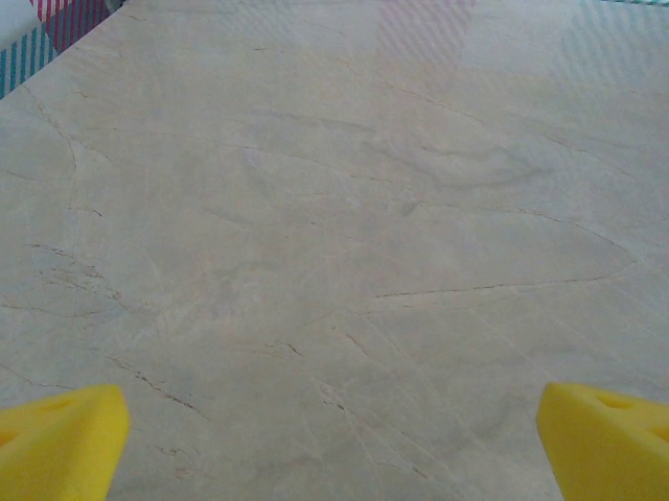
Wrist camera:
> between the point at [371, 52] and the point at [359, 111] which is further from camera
the point at [371, 52]
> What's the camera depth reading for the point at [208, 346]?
around 6.1 inches
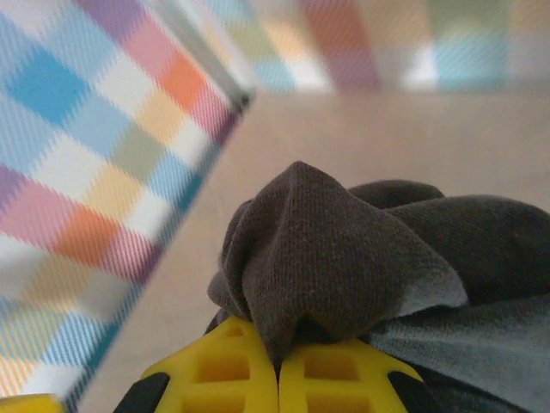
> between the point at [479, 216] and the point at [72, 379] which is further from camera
the point at [72, 379]
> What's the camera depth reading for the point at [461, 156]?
around 17.4 inches
